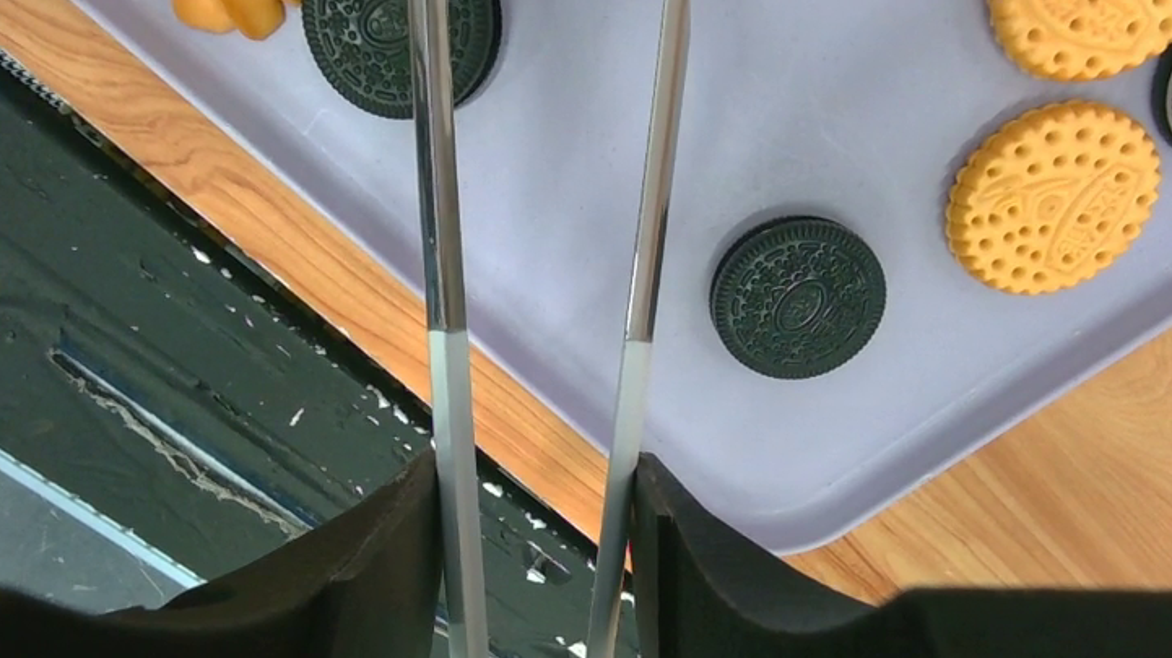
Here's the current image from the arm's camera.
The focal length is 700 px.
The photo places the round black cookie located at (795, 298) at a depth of 19.0 cm.
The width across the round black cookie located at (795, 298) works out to 4.7 cm.
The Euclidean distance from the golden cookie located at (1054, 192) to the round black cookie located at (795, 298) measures 6.7 cm.
